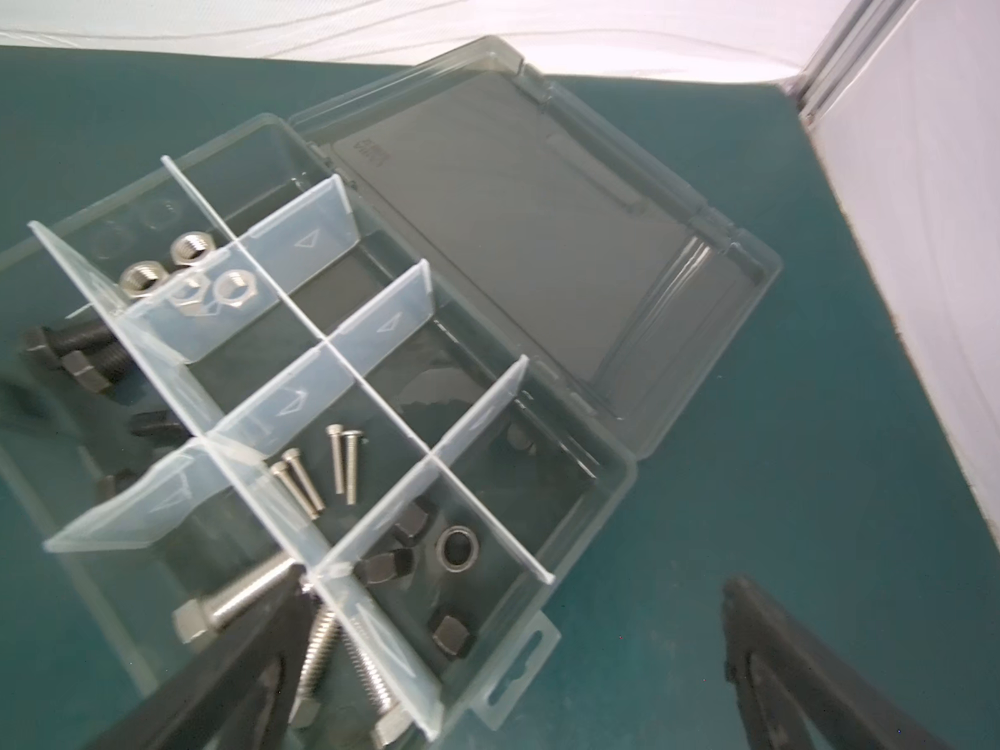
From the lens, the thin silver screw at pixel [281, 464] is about 0.232 m away.
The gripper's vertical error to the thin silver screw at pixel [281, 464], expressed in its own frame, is 0.064 m down.
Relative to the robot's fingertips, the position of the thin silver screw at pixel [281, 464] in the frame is higher.
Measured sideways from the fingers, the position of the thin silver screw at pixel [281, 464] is 0.125 m to the left.
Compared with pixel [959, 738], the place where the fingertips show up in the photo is higher.
